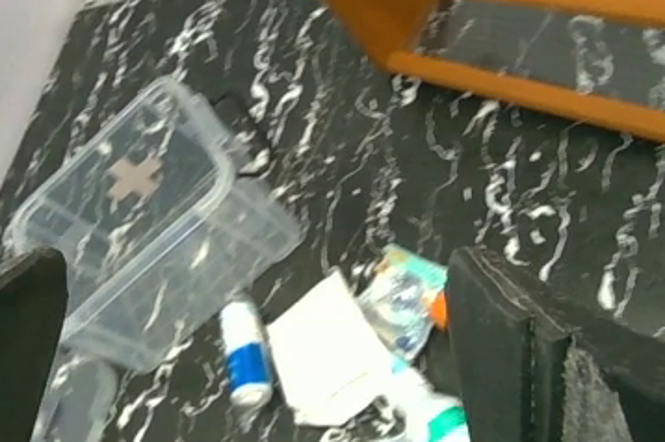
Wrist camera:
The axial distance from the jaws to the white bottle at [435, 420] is 93mm.
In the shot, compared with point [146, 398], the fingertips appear higher.
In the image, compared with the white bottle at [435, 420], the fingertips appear higher.
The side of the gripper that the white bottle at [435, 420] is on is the right.
